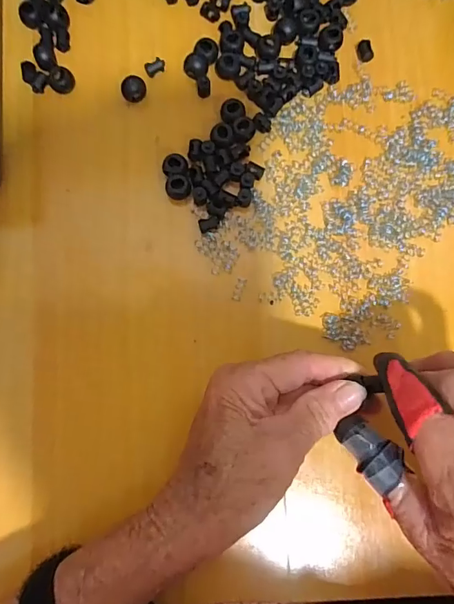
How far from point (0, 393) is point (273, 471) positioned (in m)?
0.19

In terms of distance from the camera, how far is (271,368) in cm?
23.1

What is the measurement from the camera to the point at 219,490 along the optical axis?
20.0 cm

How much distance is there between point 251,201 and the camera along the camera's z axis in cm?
30.3

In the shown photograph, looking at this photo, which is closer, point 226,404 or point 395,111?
point 226,404

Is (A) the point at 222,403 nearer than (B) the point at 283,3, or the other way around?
(A) the point at 222,403

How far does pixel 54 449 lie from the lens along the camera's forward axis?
0.920ft

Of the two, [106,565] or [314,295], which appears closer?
[106,565]

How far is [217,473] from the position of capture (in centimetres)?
20.2

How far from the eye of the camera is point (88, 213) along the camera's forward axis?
306 mm

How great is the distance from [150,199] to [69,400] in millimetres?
150

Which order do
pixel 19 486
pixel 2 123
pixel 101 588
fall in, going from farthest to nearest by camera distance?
1. pixel 2 123
2. pixel 19 486
3. pixel 101 588

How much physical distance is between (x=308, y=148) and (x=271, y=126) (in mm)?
32

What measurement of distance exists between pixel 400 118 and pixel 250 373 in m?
0.23

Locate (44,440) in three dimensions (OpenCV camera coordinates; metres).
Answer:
(-0.120, 0.091, 0.282)

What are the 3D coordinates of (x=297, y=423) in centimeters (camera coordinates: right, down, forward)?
(3.5, 6.1, 21.5)

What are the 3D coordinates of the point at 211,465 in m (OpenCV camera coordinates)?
(-0.008, 0.078, 0.205)

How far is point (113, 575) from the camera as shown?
203 mm

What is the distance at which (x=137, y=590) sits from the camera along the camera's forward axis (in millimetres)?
202

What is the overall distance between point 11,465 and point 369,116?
34.7 centimetres

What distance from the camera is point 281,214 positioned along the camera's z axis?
11.94 inches

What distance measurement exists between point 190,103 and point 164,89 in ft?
0.08

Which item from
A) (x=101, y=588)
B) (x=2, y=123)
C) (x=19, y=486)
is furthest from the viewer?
(x=2, y=123)
